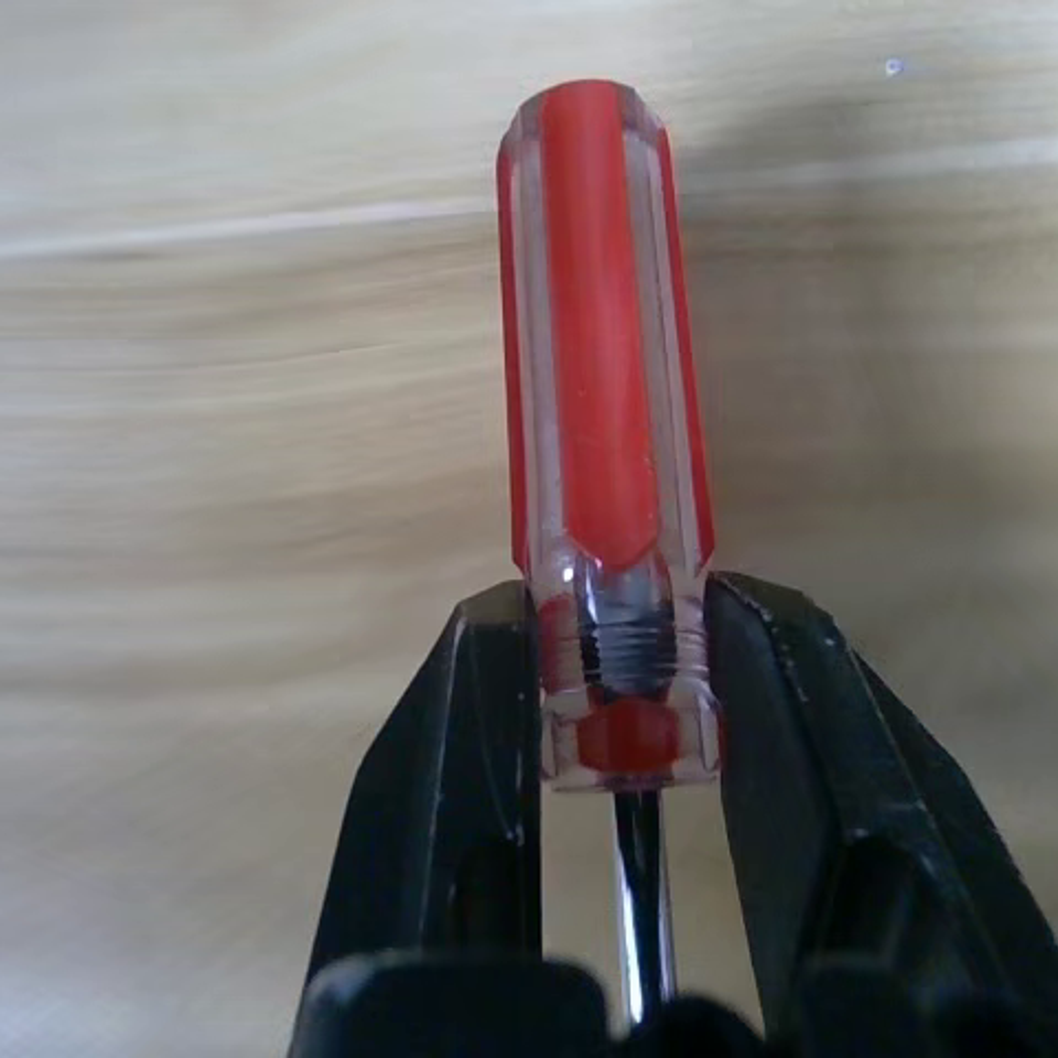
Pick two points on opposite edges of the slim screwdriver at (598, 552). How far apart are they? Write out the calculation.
Physical span ≈ 2.3 cm
Opposite edges: (515, 556), (713, 547)
Apparent span = √((713 - 515)² + (556 - 547)²) = 198 px
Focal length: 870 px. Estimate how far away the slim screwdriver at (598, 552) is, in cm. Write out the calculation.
Depth = focal length · physical span / apparent span = 870 · 2.3 / 198 = 10.1 cm
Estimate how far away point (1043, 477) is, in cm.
11.9
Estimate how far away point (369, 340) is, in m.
0.15
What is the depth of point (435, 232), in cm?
15.0
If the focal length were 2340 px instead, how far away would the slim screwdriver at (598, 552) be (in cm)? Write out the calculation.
Depth = focal length · physical span / apparent span = 2340 · 2.3 / 198 = 27.2 cm
